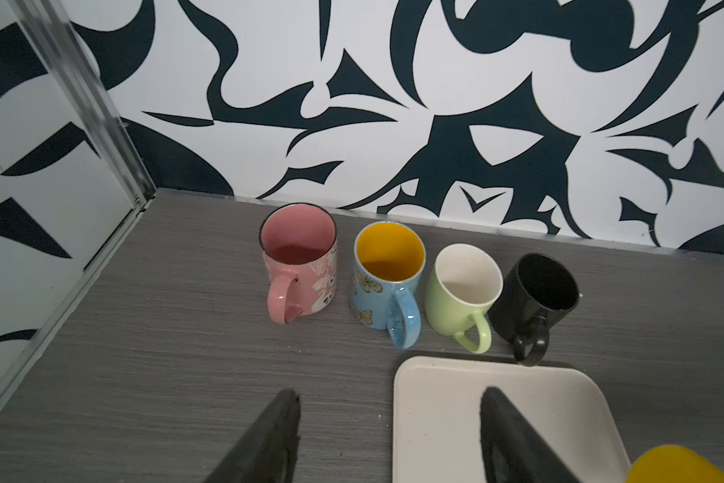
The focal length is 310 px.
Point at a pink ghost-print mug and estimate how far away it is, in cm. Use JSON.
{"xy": [298, 231], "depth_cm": 39.2}
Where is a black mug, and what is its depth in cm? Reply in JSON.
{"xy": [535, 275], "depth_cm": 43.2}
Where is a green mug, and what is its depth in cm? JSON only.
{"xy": [465, 264], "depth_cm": 40.9}
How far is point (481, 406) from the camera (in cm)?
9.4
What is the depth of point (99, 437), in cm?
30.7
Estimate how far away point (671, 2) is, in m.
0.355
